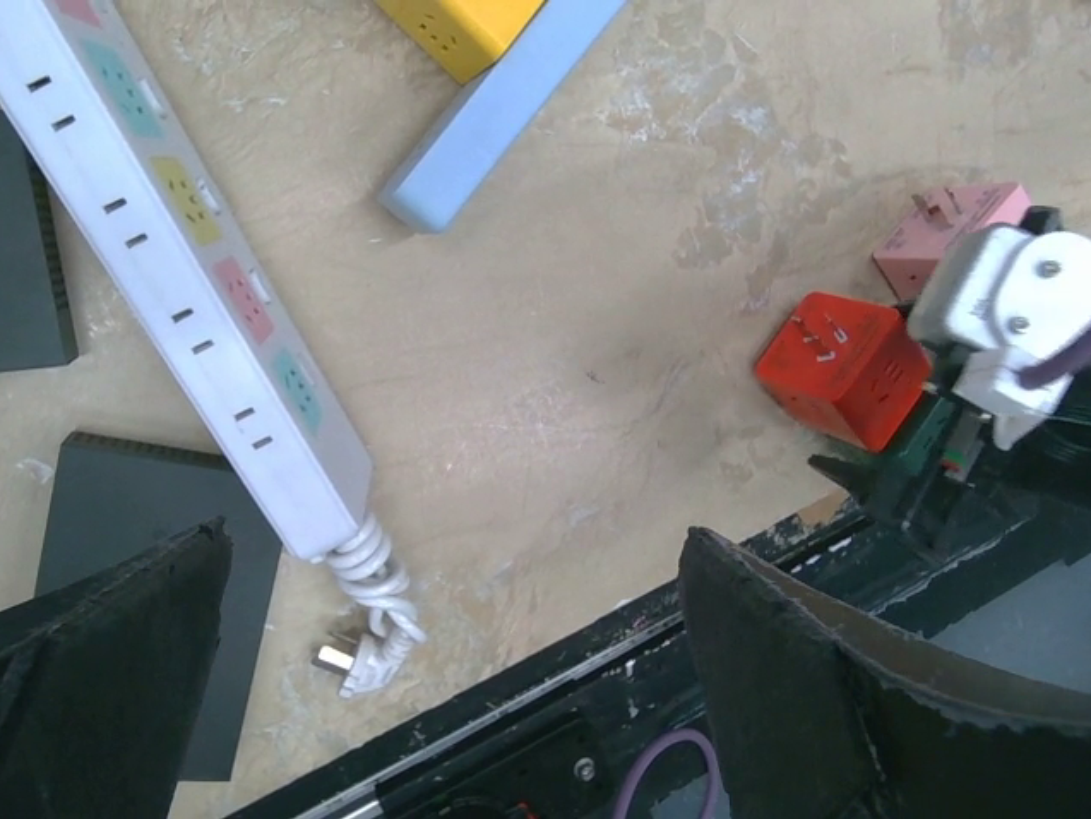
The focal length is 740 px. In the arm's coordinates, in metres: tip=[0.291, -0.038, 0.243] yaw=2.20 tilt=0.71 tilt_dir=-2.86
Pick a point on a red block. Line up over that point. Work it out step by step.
Red block: pixel (843, 369)
Where the gripper would land: (342, 383)
Gap right in the image ≈ 0.252 m
Gap up in the image ≈ 0.007 m
Image right, in the arm's axes = (cos(yaw), sin(yaw)) = (cos(2.20), sin(2.20)) = (-0.589, 0.808)
Image up, in the arm's axes = (-sin(yaw), cos(yaw)) = (-0.808, -0.589)
Move = gap right × image right + gap up × image up = 0.252 × (-0.589, 0.808) + 0.007 × (-0.808, -0.589) = (-0.154, 0.199) m
New position = tip + move = (0.291, -0.038) + (-0.154, 0.199) = (0.137, 0.161) m
Distance to move = √((-0.154)² + 0.199²) = 0.252 m
Lined up to begin with (within 0.02 m)? 0.252 ≥ 0.02, so no
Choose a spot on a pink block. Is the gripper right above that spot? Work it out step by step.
Pink block: pixel (959, 209)
Where the gripper would land: (342, 383)
Gap right in the image ≈ 0.345 m
Gap up in the image ≈ 0.093 m
Image right, in the arm's axes = (cos(yaw), sin(yaw)) = (cos(2.20), sin(2.20)) = (-0.589, 0.808)
Image up, in the arm's axes = (-sin(yaw), cos(yaw)) = (-0.808, -0.589)
Move = gap right × image right + gap up × image up = 0.345 × (-0.589, 0.808) + 0.093 × (-0.808, -0.589) = (-0.278, 0.224) m
New position = tip + move = (0.291, -0.038) + (-0.278, 0.224) = (0.013, 0.186) m
Distance to move = √((-0.278)² + 0.224²) = 0.357 m
Lined up (within 0.02 m)? 0.357 ≥ 0.02, so no
